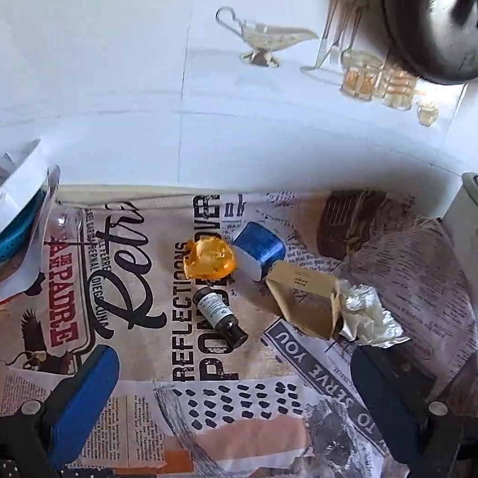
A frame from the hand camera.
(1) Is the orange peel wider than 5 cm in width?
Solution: yes
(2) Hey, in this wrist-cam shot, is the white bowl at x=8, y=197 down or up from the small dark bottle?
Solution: up
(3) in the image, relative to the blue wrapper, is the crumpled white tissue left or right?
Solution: right
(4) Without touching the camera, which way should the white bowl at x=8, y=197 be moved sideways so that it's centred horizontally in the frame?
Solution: right
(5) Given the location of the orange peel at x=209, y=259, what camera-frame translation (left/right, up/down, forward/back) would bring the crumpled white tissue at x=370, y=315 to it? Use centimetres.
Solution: 18.4 cm to the left / 6.3 cm up / 3.3 cm forward
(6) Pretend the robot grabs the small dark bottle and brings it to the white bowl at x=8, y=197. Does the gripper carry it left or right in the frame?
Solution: left
